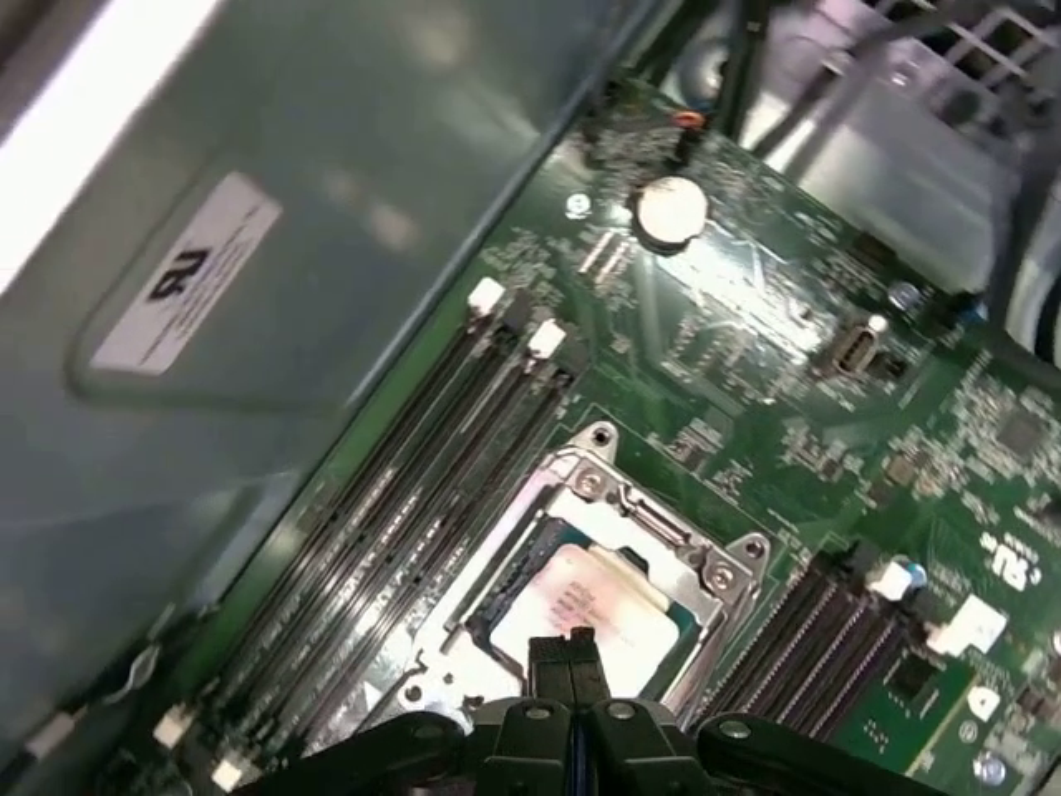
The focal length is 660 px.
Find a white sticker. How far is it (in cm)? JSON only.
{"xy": [237, 214], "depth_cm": 8.8}
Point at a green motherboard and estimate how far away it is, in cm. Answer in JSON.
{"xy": [919, 451], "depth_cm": 19.3}
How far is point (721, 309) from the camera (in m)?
0.20
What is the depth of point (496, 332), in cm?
18.7
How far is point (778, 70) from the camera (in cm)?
21.6
